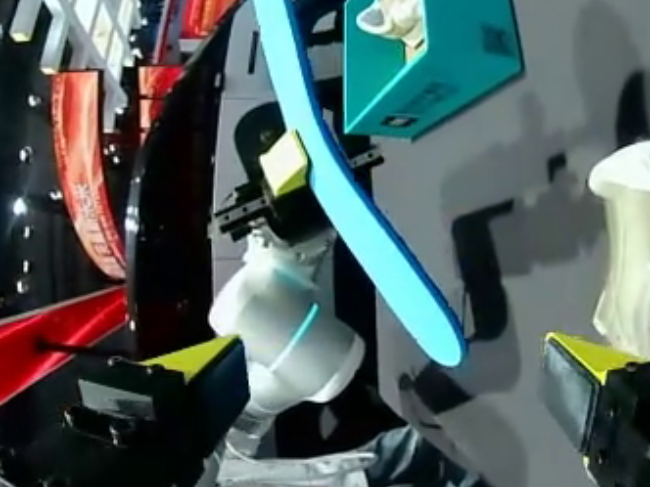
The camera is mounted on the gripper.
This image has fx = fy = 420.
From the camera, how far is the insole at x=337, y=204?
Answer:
The camera is 21 cm from the insole at x=337, y=204.
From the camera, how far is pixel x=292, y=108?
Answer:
The camera is 21 cm from pixel x=292, y=108.
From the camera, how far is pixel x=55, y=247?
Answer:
The camera is 551 cm from pixel x=55, y=247.
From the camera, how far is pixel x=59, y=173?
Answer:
The camera is 539 cm from pixel x=59, y=173.
